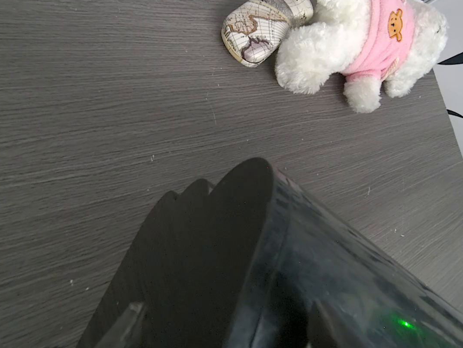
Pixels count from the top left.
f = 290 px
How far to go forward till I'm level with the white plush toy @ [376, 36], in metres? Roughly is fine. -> 0.35
